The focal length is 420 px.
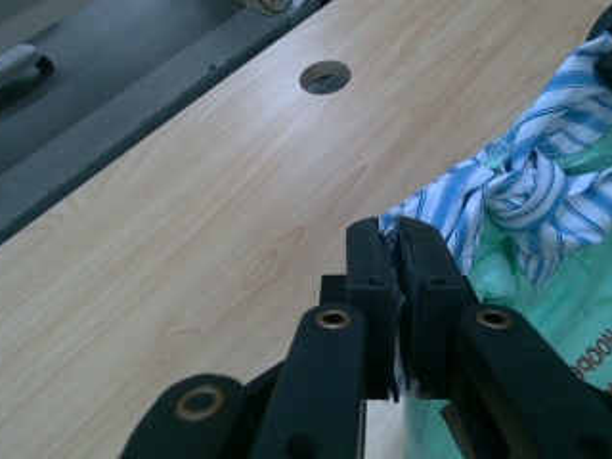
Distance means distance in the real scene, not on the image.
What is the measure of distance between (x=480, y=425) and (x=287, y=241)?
244 millimetres

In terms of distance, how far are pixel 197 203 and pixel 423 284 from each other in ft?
0.943

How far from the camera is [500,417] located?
0.175ft

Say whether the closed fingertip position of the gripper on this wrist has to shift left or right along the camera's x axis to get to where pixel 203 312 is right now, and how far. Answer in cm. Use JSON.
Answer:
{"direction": "left", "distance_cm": 8.9}

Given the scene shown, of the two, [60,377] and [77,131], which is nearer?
[60,377]

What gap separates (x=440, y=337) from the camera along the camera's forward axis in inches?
2.96

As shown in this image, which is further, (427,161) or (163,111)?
(163,111)

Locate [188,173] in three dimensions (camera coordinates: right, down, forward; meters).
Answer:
(-0.097, -0.047, 0.359)

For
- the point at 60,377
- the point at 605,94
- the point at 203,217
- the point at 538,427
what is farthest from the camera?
the point at 203,217

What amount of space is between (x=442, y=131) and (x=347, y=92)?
3.81 inches

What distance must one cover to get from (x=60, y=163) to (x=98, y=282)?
43.62 inches

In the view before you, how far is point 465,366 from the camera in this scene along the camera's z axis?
0.213ft

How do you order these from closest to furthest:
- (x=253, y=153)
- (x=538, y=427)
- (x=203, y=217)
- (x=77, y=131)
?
(x=538, y=427) < (x=203, y=217) < (x=253, y=153) < (x=77, y=131)

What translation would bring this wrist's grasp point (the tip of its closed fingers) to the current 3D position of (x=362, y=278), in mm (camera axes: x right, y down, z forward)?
(-10, 2, -31)

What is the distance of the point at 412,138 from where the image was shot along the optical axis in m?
0.330

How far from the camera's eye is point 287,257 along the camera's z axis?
0.973ft

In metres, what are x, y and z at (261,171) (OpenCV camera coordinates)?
(-0.036, -0.048, 0.344)

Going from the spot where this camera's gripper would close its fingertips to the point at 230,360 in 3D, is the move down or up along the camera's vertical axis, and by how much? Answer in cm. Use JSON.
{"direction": "down", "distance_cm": 7.5}

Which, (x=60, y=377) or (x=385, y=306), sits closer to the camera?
(x=385, y=306)

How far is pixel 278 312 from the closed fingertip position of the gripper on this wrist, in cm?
17.5

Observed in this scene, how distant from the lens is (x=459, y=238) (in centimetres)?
11.1

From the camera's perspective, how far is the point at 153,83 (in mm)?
1371

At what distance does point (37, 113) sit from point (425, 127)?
1454 mm

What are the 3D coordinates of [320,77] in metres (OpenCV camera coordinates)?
(0.014, -0.144, 0.394)

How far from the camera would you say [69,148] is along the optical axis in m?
1.282

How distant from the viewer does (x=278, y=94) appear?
39.0cm

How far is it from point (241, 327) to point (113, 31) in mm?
1660
